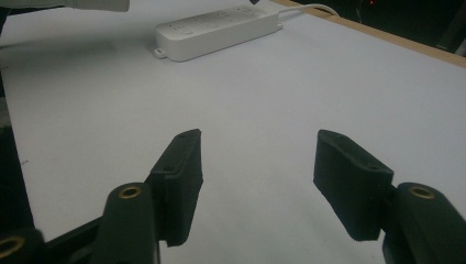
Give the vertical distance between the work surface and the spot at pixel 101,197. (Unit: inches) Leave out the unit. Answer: 0.0
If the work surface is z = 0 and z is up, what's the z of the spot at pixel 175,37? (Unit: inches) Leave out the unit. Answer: 1.2
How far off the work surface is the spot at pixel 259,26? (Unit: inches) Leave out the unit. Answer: 0.7
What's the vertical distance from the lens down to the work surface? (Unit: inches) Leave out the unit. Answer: 6.3
